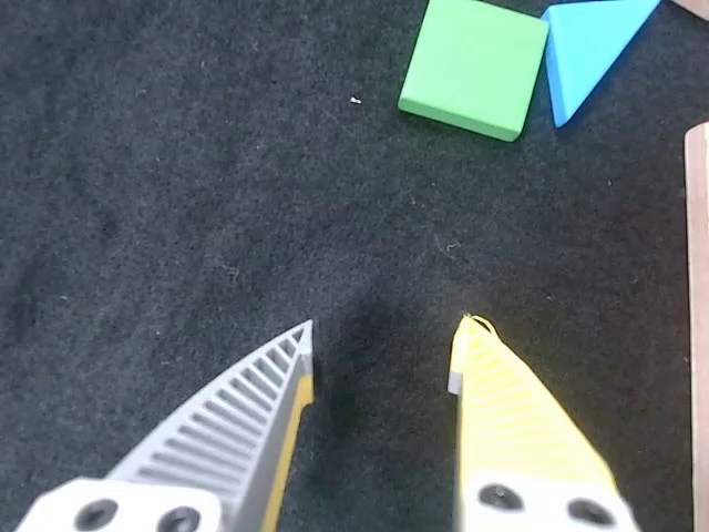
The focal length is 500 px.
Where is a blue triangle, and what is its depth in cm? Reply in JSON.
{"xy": [589, 32], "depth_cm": 15.4}
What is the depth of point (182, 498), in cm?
7.3
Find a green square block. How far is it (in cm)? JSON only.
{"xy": [473, 69], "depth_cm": 15.0}
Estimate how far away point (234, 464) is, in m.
0.084
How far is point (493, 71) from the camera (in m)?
0.150
